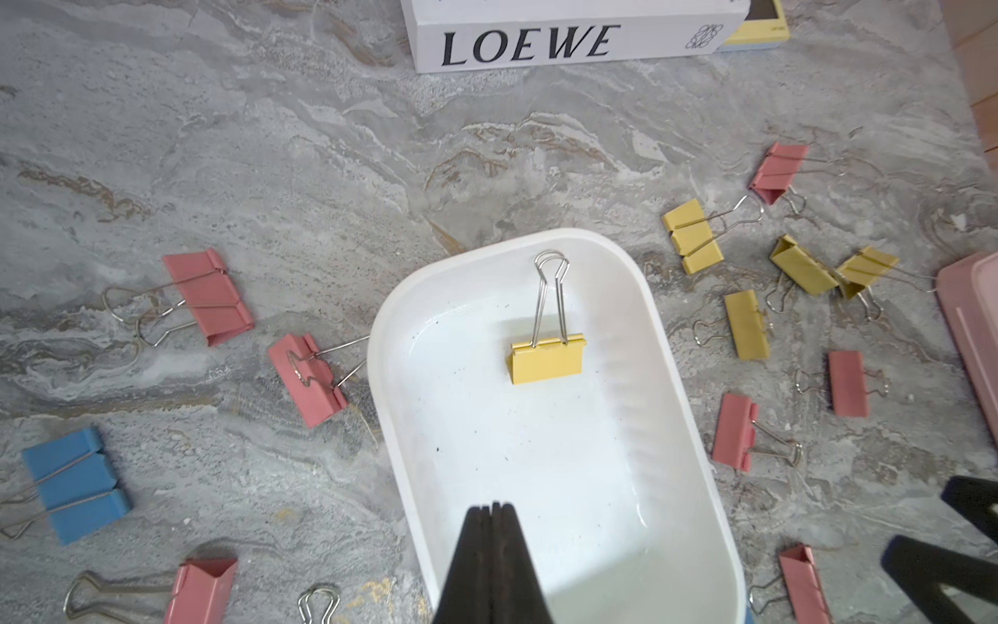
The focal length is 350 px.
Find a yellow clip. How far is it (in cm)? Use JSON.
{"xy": [746, 319], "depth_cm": 27.4}
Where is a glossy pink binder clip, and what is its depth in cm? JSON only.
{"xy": [733, 451], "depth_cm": 25.9}
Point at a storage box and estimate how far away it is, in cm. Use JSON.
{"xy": [462, 33], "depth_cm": 23.1}
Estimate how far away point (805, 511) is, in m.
0.281
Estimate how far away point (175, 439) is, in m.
0.205
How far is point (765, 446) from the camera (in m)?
0.281
